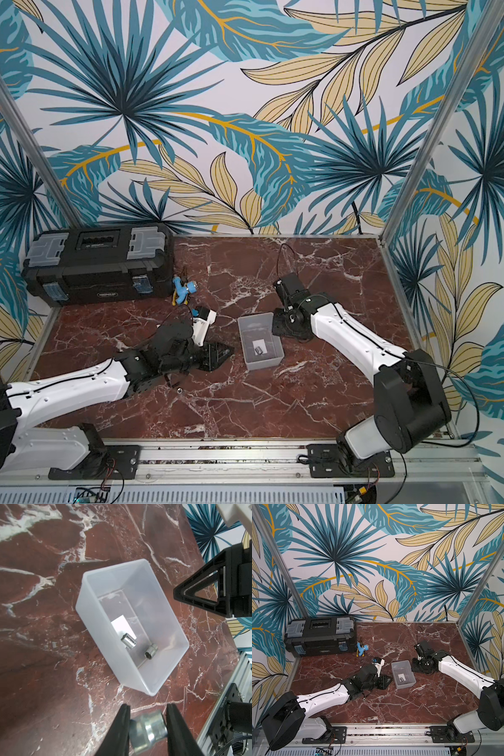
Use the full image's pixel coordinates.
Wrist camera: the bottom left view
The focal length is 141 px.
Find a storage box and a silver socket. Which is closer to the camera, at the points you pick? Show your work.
Storage box: at (143, 591), depth ≈ 23.5 cm
Silver socket: at (147, 729), depth ≈ 6.9 cm
Depths: 6.9 < 23.5
Answer: silver socket
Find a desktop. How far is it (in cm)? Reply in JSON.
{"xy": [12, 656], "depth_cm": 14.6}
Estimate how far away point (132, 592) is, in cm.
25.0
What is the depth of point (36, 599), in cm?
17.1
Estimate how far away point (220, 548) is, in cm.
56.1
